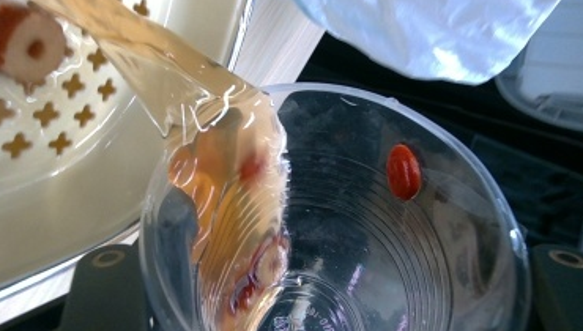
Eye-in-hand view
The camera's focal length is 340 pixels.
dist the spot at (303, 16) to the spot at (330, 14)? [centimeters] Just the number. 30.1
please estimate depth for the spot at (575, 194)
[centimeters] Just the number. 116.4
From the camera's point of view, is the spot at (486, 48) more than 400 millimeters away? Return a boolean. false
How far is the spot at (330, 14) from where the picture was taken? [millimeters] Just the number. 253
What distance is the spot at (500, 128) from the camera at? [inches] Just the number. 50.9
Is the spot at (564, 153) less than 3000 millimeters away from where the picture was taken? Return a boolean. true
